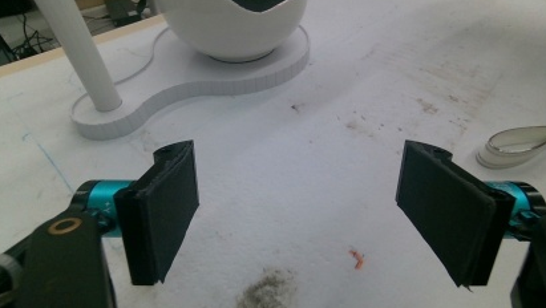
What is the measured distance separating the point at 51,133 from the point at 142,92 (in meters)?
0.079

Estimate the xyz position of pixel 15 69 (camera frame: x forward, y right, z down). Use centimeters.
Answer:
(30.3, -27.3, -8.9)

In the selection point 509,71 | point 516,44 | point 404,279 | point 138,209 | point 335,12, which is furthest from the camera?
point 335,12

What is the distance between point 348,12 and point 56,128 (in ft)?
1.253

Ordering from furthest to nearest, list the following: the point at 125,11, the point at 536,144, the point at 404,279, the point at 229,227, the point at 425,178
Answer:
the point at 125,11 > the point at 536,144 > the point at 229,227 > the point at 404,279 > the point at 425,178

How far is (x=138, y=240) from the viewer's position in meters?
0.070

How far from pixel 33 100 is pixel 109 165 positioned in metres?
0.130

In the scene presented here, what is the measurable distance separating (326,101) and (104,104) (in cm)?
18.5

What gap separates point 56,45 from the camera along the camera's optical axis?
5.120ft

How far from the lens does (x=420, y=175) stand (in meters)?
0.095

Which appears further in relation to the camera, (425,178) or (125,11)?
(125,11)

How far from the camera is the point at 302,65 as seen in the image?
0.972ft

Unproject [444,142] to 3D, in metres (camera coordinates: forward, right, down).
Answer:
(0.223, 0.133, -0.009)

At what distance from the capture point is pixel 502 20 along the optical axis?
38.6cm

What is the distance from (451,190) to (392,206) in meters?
0.110

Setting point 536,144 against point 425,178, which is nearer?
point 425,178

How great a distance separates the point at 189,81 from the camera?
259mm

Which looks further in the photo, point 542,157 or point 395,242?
point 542,157

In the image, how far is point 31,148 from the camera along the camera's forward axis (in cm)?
22.1

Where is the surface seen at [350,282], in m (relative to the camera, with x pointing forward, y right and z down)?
(0.151, 0.041, 0.068)

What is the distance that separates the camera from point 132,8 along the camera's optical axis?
1.854 metres

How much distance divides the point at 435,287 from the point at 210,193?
0.140m

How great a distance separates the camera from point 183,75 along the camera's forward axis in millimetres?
266
